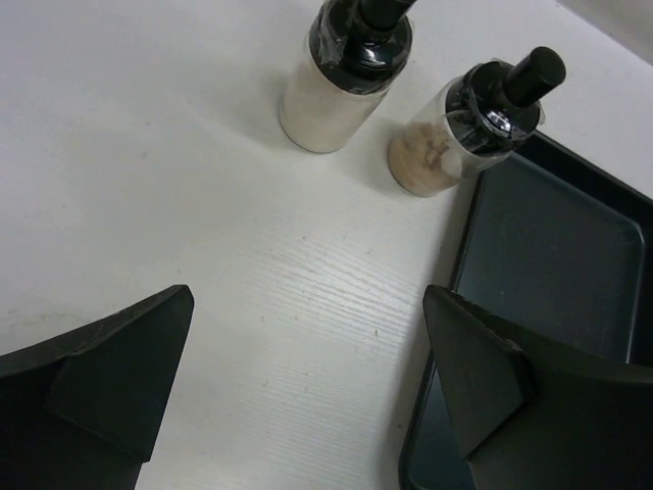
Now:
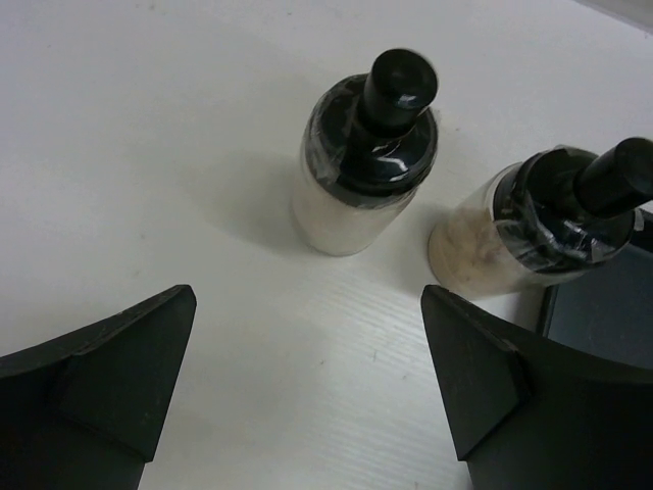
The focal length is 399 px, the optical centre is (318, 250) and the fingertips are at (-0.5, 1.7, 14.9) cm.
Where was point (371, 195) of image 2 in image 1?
[363, 78]
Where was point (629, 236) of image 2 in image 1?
[536, 126]
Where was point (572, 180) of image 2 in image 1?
[502, 80]
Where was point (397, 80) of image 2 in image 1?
out of view
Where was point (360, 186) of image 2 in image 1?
[356, 68]
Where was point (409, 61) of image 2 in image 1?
out of view
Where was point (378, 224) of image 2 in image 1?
[358, 115]
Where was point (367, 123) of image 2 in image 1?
[365, 17]
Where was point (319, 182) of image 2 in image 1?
[321, 68]
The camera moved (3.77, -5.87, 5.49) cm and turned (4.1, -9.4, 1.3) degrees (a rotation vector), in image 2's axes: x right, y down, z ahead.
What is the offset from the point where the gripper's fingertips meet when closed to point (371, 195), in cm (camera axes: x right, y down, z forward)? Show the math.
Same point in image 1: (363, 78)
Lens distortion: small
With the camera's turn undone = (363, 78) rotated by (-4.1, 9.4, -1.3) degrees = (425, 104)
Disparity in y = 104 − 195 = -91 px
Pixels from centre = 104 − 250 = -146 px
Depth = (focal length × move down − pixels from centre × move ahead) / disparity = (399 × (-5.87) − (-146) × 5.49) / (-91) = (-2342.13 − (-801.54)) / (-91) = -1540.59 / (-91) = 16.9 cm
Right of the camera = (x − centre x) × depth / focal length = (371 − 318) × 16.9 / 399 = 2.2 cm
Down from the camera = (y − centre y) × depth / focal length = (195 − 250) × 16.9 / 399 = -2.3 cm
Offset = (right, down, depth) − fingertips = (2.2, -2.3, 16.9) − (-0.5, 1.7, 14.9) = (2.7, -4.0, 2.0) cm
Is that point where the fingertips would close? no
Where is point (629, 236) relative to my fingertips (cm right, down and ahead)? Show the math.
Same point in image 1: (536, 126)
Lens distortion: small
With the camera's turn undone = (536, 126) rotated by (-4.1, 9.4, -1.3) degrees = (621, 139)
Disparity in y = 139 − 236 = -97 px
Pixels from centre = 139 − 250 = -111 px
Depth = (focal length × move down − pixels from centre × move ahead) / disparity = (399 × (-5.87) − (-111) × 5.49) / (-97) = (-2342.13 − (-609.39)) / (-97) = -1732.74 / (-97) = 17.9 cm
Right of the camera = (x − centre x) × depth / focal length = (629 − 318) × 17.9 / 399 = 14.0 cm
Down from the camera = (y − centre y) × depth / focal length = (236 − 250) × 17.9 / 399 = -0.6 cm
Offset = (right, down, depth) − fingertips = (14.0, -0.6, 17.9) − (-0.5, 1.7, 14.9) = (14.5, -2.3, 3.0) cm
Is that point where the fingertips would close? no
